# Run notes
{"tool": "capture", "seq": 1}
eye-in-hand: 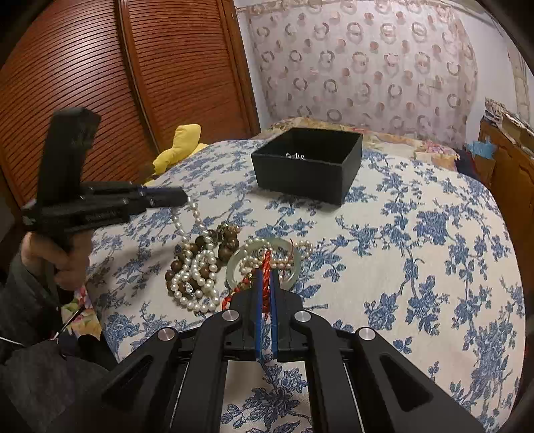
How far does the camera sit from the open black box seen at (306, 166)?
About 9.2 inches
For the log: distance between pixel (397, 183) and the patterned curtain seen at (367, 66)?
About 74.8 inches
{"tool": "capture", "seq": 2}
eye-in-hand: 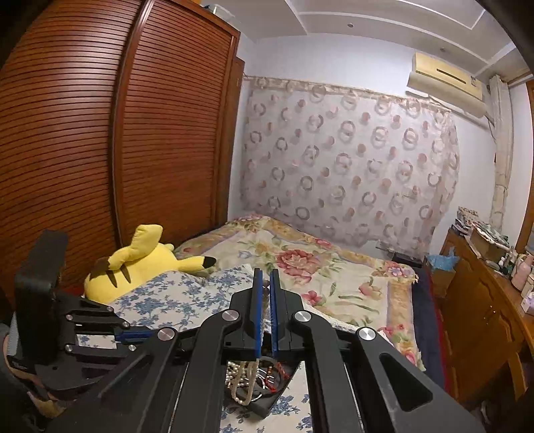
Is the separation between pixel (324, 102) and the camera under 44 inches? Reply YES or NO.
NO
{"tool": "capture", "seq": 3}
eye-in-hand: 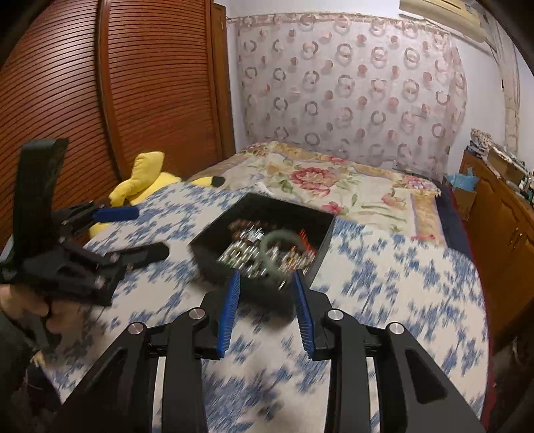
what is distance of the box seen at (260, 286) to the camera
About 7.0 inches
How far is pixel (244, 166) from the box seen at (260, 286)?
About 40.7 inches
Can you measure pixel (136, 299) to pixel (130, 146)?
About 31.8 inches
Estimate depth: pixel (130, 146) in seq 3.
About 28.5 inches
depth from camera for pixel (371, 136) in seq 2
About 63.8 inches
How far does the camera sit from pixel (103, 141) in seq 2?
About 23.5 inches
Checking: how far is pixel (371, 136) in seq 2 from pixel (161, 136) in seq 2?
About 68.5 inches
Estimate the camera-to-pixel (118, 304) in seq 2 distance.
About 14.2 inches
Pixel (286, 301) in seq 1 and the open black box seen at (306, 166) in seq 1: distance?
About 7.0 inches
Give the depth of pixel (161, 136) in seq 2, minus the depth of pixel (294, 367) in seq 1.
28.2 inches
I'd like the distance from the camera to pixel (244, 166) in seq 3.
About 44.5 inches
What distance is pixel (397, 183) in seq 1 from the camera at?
About 10.2 inches
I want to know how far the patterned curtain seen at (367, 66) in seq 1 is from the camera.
About 51.3 inches
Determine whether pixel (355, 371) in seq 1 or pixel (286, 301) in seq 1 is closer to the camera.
Pixel (355, 371) in seq 1
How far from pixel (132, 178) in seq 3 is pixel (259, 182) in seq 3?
About 22.6 inches
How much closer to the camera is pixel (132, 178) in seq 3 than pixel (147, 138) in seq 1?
9.6 inches
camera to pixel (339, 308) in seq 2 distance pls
About 32.8 inches
